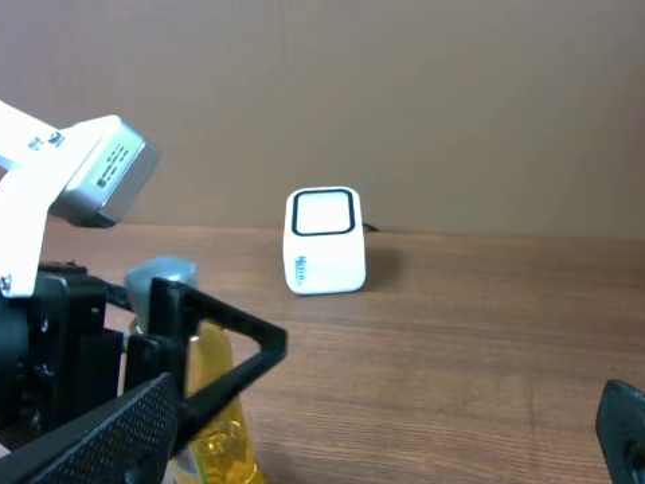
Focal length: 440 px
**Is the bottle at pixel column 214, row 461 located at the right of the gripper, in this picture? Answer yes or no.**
no

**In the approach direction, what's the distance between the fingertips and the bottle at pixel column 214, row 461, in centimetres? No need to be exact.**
9 centimetres

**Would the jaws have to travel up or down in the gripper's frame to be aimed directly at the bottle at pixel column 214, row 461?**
down

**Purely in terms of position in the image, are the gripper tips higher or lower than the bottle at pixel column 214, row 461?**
higher

